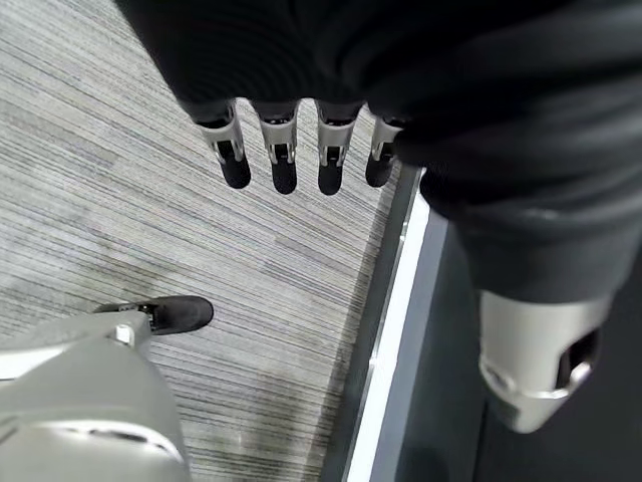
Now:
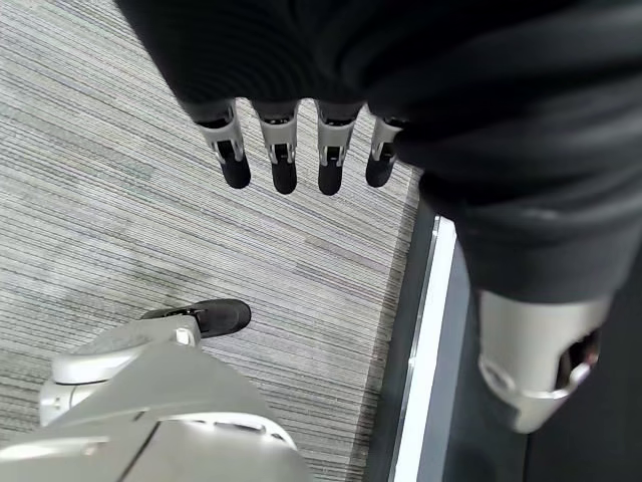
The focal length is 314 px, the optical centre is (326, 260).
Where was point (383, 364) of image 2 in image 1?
[346, 366]
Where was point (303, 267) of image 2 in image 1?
[271, 267]
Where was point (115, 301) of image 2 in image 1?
[66, 293]
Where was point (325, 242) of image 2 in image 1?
[295, 243]
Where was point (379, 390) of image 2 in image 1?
[341, 391]
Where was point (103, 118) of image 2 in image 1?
[66, 101]
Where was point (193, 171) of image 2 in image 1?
[160, 161]
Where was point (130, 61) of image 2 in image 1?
[99, 44]
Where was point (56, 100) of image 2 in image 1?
[14, 78]
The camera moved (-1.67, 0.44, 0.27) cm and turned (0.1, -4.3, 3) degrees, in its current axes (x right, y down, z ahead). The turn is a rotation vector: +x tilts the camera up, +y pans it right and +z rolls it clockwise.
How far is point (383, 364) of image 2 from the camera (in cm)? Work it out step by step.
Match in image 1: (346, 366)
Lens distortion: small
Corrected for the turn = (346, 366) rotated by (-0.1, 4.3, -3) degrees = (375, 366)
Parallax in x = 375 − 383 = -8 px, too small to triangulate
Depth ≈ 73.9 cm
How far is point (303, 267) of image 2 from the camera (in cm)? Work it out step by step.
Match in image 1: (271, 267)
Lens distortion: small
Corrected for the turn = (271, 267) rotated by (-0.1, 4.3, -3) degrees = (295, 270)
Parallax in x = 295 − 303 = -8 px, too small to triangulate
Depth ≈ 67.9 cm
